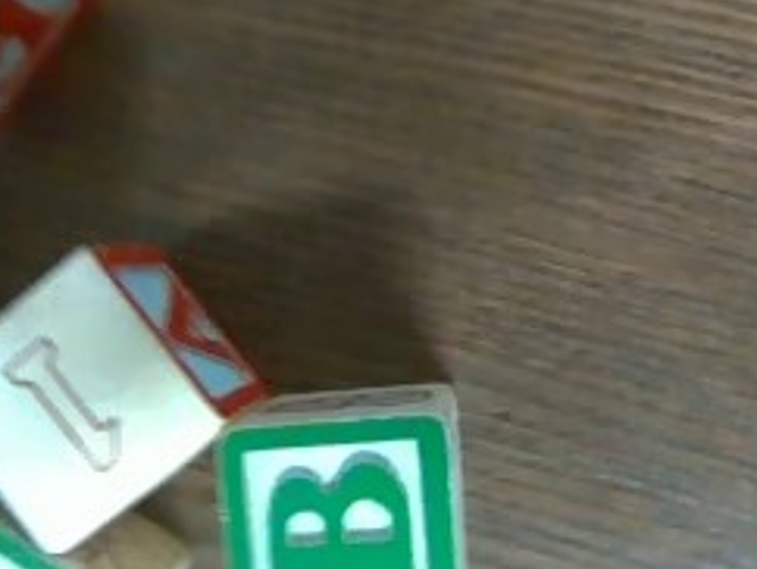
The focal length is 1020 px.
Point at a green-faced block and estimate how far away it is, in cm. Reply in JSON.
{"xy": [336, 461], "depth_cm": 13.0}
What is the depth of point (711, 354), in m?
0.158
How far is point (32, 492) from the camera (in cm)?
13.4
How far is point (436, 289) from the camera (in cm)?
16.1
